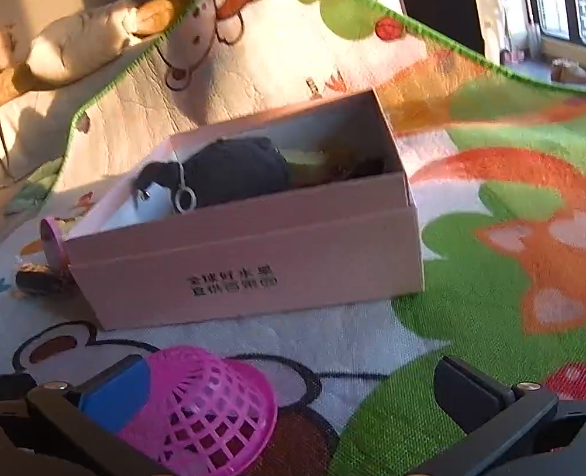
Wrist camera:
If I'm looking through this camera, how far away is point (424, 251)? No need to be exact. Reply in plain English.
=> Around 0.25 m.
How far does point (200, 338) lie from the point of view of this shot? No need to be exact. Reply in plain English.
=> Somewhere near 0.23 m.
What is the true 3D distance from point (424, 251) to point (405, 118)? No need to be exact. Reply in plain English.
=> Best guess: 0.35 m.
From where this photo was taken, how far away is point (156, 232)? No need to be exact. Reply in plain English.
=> The camera is 0.22 m from point (156, 232).
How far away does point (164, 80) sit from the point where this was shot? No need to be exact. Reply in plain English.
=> The depth is 0.76 m.
